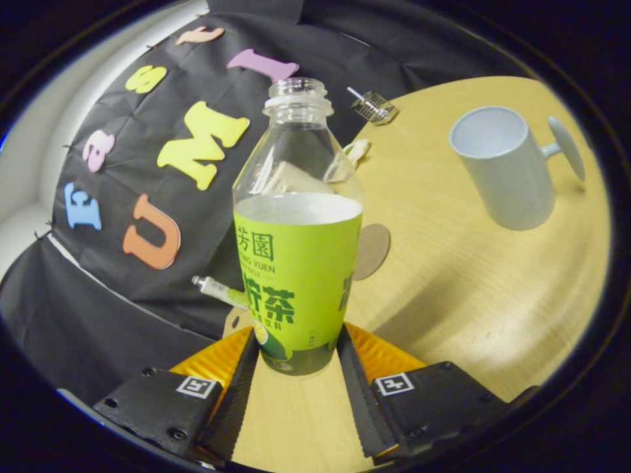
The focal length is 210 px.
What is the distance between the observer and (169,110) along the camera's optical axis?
0.546m

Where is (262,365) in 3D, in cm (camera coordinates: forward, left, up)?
(33.6, 10.0, -29.5)

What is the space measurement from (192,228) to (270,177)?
2.609 ft

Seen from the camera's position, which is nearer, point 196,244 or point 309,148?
point 309,148

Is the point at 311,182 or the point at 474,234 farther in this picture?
the point at 474,234

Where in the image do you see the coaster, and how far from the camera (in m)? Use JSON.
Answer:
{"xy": [373, 251], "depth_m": 0.305}

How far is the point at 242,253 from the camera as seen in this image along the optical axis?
9.1cm

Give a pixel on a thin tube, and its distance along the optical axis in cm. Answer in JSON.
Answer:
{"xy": [217, 290], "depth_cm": 55.6}

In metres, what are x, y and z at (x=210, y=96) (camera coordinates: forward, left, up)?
(0.566, 0.393, 0.642)

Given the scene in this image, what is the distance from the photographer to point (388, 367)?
81mm

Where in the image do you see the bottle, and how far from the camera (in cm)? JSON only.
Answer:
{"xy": [296, 263], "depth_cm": 8.2}

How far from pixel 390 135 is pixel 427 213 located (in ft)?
1.234

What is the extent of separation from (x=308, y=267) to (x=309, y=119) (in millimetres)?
75

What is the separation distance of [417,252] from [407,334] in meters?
0.112

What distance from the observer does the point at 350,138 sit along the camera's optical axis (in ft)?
2.360

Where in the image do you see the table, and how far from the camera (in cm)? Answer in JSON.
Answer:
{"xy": [463, 276], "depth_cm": 16.3}

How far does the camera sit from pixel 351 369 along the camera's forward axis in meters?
0.087

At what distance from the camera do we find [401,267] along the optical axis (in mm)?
242

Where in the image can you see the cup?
(503, 167)

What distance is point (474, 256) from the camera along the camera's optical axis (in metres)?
0.163

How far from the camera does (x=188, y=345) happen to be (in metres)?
0.664

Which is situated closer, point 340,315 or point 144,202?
point 340,315
